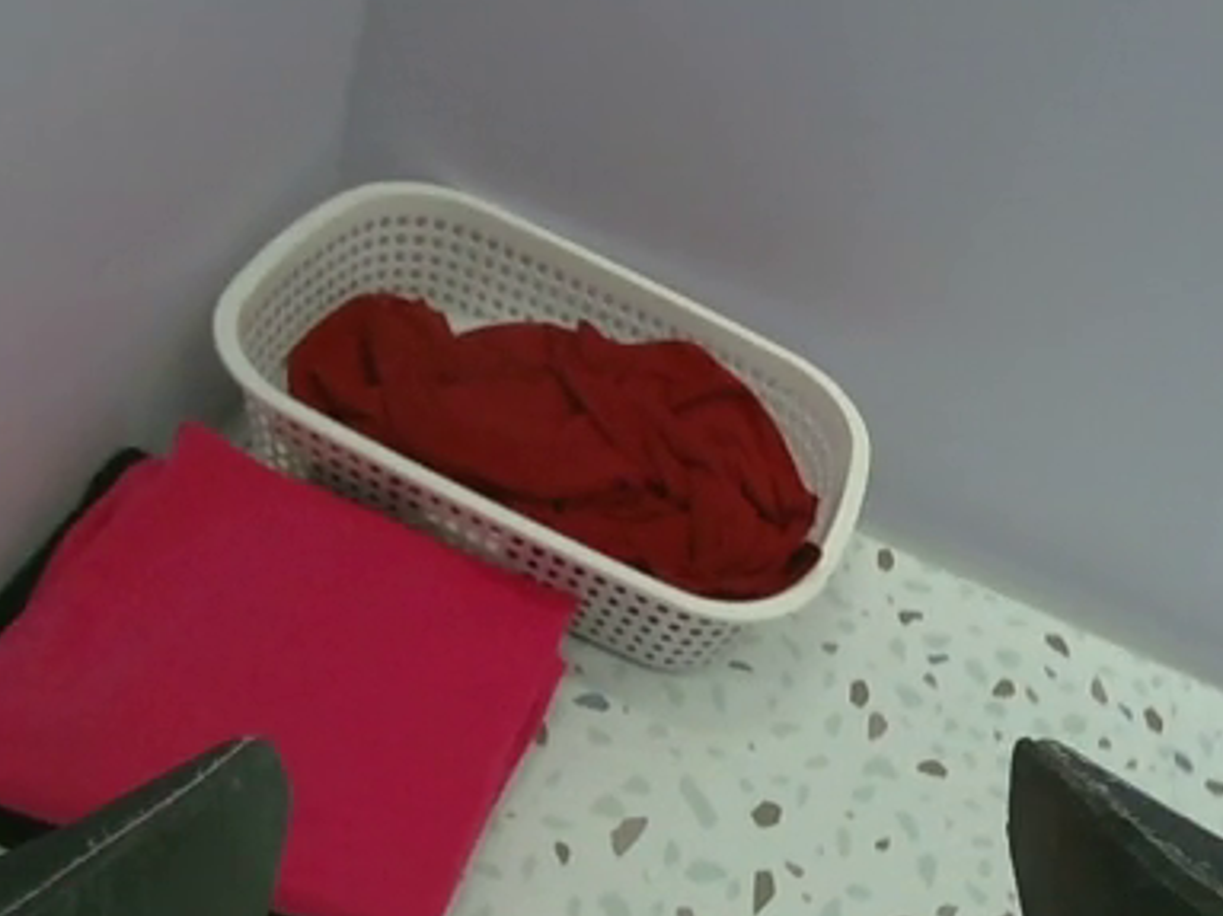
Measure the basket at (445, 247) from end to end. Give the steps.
Actual span ≈ 35.3 cm
Edges: (254, 262), (833, 573)
Apparent span = √((833 - 254)² + (573 - 262)²) = 657 px
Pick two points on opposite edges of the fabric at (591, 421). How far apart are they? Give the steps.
Actual span ≈ 31.0 cm
Edges: (345, 303), (809, 525)
Apparent span = √((809 - 345)² + (525 - 303)²) = 514 px
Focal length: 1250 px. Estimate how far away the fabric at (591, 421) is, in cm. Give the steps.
Distance = focal length × actual span / apparent span = 1250 × 31.0 / 514 = 75.4 cm
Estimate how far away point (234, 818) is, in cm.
13.2
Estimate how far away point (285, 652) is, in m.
0.565
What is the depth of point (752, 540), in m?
0.705
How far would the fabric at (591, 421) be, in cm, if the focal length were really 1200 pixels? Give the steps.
Distance = focal length × actual span / apparent span = 1200 × 31.0 / 514 = 72.4 cm
